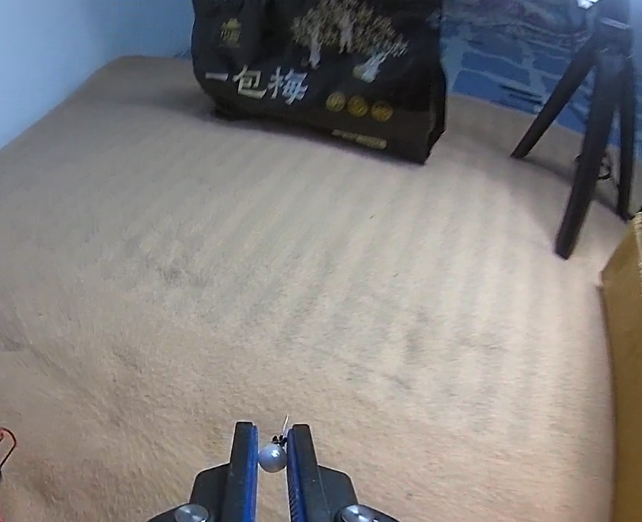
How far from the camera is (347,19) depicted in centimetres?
29.1

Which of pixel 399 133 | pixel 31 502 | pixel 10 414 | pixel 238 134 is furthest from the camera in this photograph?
pixel 238 134

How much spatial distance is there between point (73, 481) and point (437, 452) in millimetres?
172

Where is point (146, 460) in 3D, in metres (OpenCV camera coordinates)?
(-0.078, 0.090, 0.162)

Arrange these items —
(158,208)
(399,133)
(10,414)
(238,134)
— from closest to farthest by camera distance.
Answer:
(10,414) < (158,208) < (399,133) < (238,134)

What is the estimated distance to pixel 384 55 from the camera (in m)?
0.30

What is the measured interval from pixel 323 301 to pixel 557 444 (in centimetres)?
14.9

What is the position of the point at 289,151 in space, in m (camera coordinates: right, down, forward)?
(-0.025, -0.094, 0.349)

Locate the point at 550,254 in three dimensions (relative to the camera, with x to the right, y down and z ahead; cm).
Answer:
(16.6, -1.0, 26.9)

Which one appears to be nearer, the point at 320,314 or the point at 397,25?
the point at 320,314

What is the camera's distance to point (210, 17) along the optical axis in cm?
34.1

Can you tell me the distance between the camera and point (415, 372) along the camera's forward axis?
0.654 feet

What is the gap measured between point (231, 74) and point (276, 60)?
0.05 m

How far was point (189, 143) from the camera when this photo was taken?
363 mm

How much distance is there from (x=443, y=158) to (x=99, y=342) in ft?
1.00

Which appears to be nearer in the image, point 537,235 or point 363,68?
point 537,235

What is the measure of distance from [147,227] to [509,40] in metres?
0.90

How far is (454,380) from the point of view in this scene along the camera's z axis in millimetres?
196

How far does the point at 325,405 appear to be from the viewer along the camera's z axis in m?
0.18

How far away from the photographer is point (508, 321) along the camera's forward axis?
0.732 feet

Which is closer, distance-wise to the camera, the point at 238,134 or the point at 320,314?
the point at 320,314

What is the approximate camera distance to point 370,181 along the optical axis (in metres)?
0.32

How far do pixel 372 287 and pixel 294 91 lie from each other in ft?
0.66
